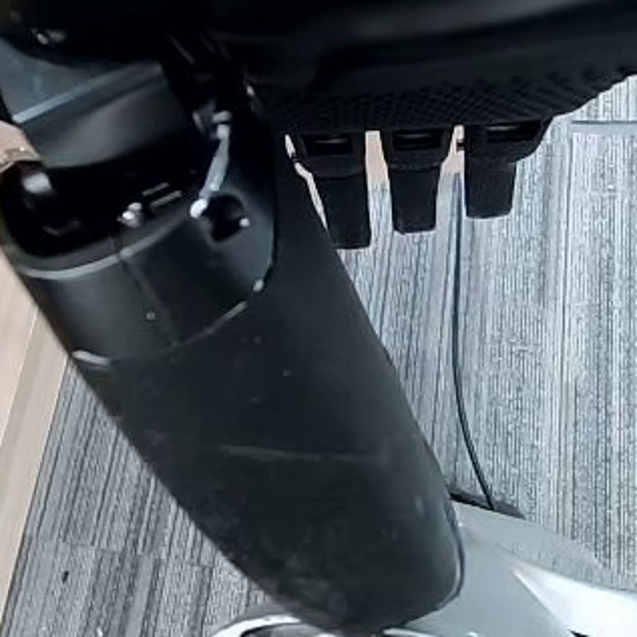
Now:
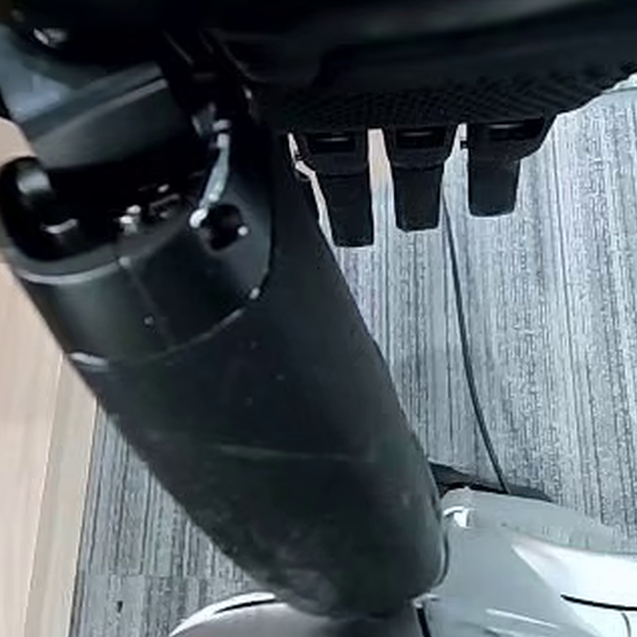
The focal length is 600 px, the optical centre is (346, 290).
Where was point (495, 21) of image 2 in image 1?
on the gripper
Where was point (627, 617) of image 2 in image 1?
out of view
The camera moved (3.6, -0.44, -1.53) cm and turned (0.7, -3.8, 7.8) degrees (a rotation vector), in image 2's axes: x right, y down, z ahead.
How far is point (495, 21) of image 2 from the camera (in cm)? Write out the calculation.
Match in image 1: it moves with the camera, so can't triangulate
Estimated depth ≈ 5.0 cm
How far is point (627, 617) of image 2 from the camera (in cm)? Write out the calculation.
Match in image 1: out of view, so can't triangulate
Estimated depth ≈ 30.3 cm
